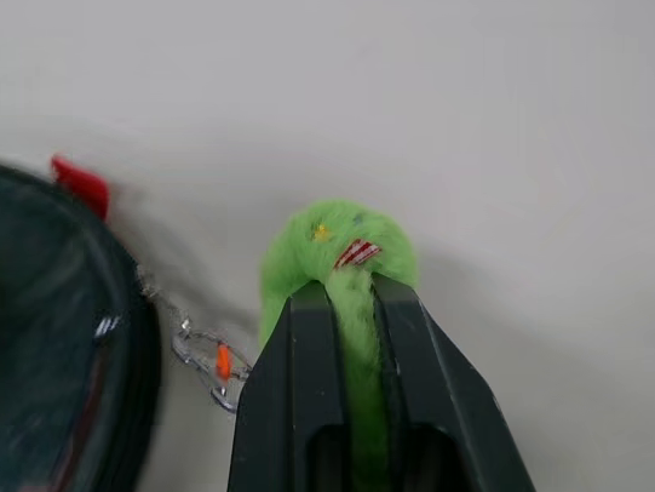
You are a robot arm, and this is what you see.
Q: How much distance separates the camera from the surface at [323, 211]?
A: 3.8 in
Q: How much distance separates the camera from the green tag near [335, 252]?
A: 3.5 in
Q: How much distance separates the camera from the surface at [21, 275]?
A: 5.6 in
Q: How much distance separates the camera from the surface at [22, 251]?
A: 5.7 in
